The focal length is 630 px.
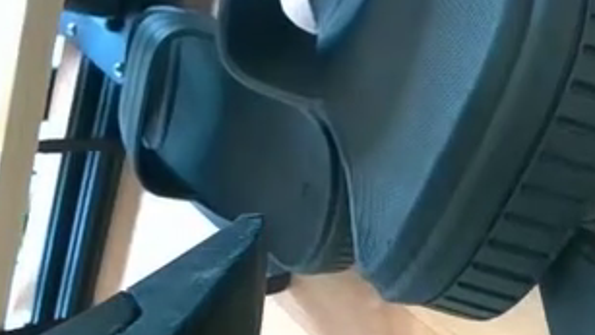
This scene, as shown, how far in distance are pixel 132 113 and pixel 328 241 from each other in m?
0.156

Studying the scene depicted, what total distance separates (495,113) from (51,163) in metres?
0.536

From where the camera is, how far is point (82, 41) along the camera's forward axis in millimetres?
493

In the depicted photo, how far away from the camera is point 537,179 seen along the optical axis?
0.092 metres

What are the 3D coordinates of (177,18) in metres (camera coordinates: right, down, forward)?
(-0.064, -0.081, 0.341)

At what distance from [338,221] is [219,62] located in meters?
0.112

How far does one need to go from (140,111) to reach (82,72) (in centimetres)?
17.8

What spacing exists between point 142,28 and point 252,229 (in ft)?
0.917

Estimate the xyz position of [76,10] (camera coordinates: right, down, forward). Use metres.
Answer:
(-0.152, -0.109, 0.441)

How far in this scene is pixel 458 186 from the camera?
95mm

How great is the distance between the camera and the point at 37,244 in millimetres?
583

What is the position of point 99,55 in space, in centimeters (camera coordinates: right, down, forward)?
(-14.3, -8.2, 46.5)

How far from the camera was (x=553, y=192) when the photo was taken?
9.3 centimetres

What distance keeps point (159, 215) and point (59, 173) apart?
0.153 metres

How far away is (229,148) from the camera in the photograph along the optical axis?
1.051 ft

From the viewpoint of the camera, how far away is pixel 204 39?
1.072 feet

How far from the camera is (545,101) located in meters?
0.089

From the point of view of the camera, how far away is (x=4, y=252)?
23.5 centimetres
